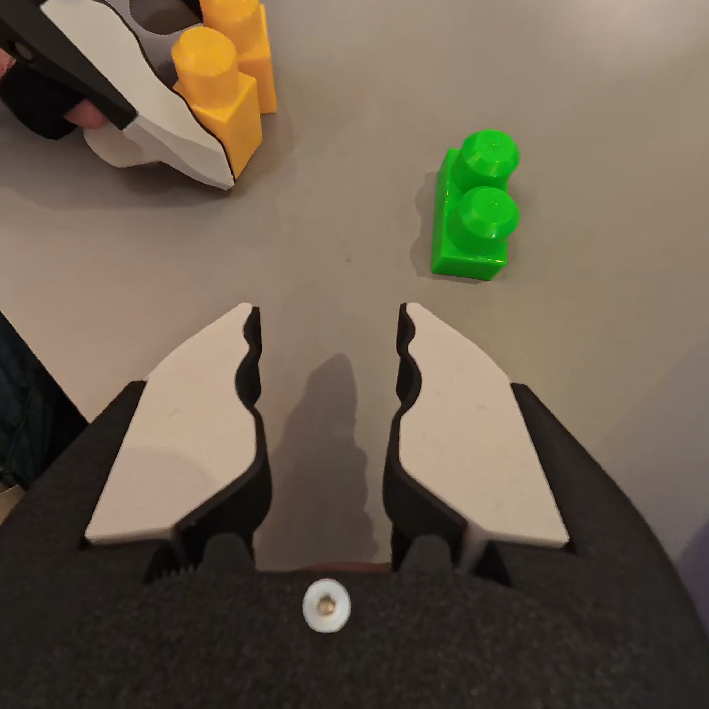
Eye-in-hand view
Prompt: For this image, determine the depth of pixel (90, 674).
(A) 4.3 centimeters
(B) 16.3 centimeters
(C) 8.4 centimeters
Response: (A)

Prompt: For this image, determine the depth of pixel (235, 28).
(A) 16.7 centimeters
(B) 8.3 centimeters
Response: (A)

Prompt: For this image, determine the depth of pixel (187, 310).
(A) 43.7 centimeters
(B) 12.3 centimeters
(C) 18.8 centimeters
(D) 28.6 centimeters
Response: (C)

